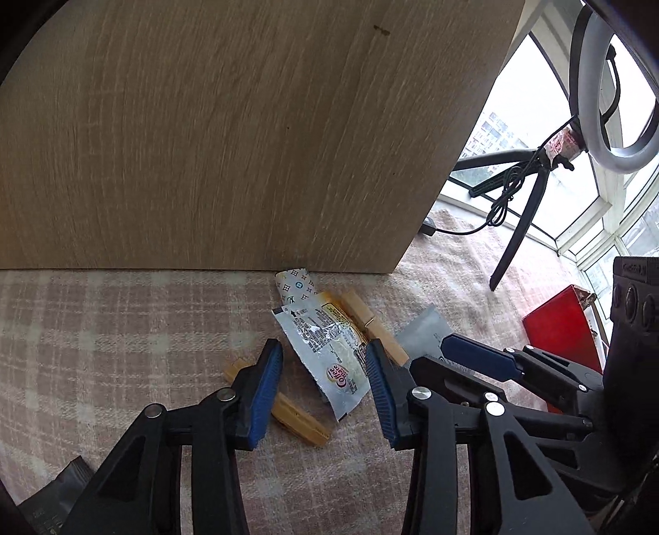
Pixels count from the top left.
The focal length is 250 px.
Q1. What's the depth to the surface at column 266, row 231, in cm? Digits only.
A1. 13.5

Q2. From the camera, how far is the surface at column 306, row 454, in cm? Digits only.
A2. 10.7

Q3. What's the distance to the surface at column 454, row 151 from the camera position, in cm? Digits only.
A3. 12.6

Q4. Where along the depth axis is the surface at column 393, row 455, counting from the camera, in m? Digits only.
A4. 0.120

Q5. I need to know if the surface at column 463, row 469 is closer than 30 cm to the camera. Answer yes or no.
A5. Yes

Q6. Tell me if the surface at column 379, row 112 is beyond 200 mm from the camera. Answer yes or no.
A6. No

